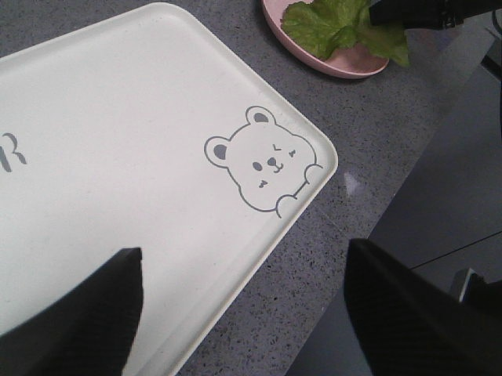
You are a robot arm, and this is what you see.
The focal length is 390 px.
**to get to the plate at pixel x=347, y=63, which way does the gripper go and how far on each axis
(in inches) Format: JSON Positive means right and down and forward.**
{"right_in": 5.8, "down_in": -0.6, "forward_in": 16.6}

